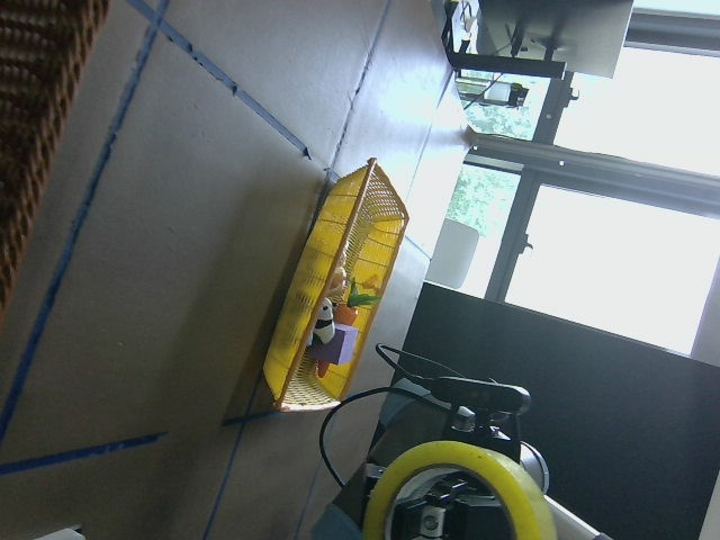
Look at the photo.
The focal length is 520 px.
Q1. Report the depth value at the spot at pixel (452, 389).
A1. About 19.9in.

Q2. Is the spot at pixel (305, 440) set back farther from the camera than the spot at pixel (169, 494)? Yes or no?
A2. Yes.

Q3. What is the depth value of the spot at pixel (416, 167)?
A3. About 46.4in.

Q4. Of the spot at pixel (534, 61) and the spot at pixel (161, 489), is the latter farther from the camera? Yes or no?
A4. No.

